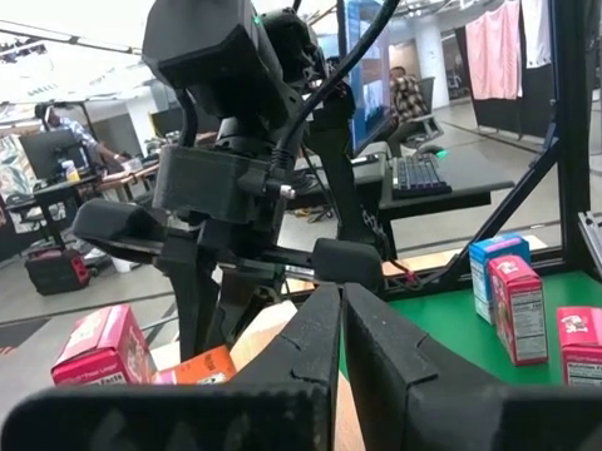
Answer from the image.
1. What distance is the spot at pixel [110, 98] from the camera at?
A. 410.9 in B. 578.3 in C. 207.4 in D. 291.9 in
C. 207.4 in
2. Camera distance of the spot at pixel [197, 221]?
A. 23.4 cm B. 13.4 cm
A. 23.4 cm
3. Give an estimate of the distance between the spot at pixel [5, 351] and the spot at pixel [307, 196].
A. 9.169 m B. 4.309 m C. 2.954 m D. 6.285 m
C. 2.954 m
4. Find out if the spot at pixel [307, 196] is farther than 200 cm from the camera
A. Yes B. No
B. No
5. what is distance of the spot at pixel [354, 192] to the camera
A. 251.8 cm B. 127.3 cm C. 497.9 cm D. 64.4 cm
D. 64.4 cm
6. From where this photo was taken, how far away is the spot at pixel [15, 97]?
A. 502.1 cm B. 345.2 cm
A. 502.1 cm
